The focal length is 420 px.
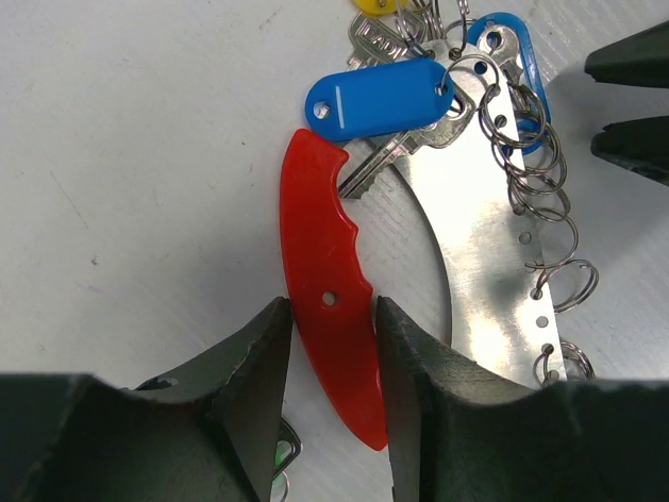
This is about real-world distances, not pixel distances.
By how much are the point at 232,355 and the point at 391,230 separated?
0.08 metres

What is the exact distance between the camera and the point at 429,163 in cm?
14.5

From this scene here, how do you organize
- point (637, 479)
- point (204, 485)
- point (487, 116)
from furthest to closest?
1. point (487, 116)
2. point (204, 485)
3. point (637, 479)

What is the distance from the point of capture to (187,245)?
0.15 meters

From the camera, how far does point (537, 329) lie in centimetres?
14.9

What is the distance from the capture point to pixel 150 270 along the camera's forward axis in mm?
151

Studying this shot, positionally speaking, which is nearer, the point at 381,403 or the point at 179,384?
the point at 179,384

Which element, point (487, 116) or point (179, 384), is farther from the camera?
point (487, 116)

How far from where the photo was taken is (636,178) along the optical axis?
147 mm

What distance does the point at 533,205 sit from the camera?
0.486 ft

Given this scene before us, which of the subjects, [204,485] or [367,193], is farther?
[367,193]

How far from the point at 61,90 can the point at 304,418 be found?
147 mm

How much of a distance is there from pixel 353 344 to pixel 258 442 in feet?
0.20

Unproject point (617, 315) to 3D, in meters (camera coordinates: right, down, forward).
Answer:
(0.104, 0.024, 0.151)

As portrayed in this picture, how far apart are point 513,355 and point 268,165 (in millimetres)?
112

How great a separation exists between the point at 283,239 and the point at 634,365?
137mm

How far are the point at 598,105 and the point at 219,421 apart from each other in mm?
158

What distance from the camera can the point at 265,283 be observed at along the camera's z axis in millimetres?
151

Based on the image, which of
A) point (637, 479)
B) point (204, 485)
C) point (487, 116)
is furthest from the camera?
point (487, 116)

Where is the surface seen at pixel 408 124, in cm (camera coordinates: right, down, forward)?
(2.4, -4.1, 13.6)

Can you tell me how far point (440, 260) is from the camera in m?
0.15

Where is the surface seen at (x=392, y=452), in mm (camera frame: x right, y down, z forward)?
(15, 52, 106)

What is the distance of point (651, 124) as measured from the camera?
5.24 inches
